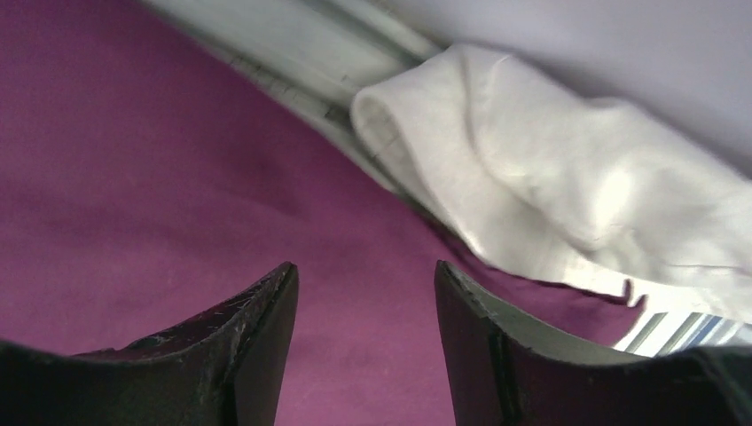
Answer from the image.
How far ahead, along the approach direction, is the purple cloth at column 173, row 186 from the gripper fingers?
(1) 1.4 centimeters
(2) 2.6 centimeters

2

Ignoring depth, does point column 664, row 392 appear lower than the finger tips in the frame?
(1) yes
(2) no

1

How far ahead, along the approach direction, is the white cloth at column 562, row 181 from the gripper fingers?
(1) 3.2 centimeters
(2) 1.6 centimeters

1

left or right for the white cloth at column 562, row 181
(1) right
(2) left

1

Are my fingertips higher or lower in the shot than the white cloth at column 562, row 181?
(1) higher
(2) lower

2

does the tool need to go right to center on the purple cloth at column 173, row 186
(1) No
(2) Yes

1

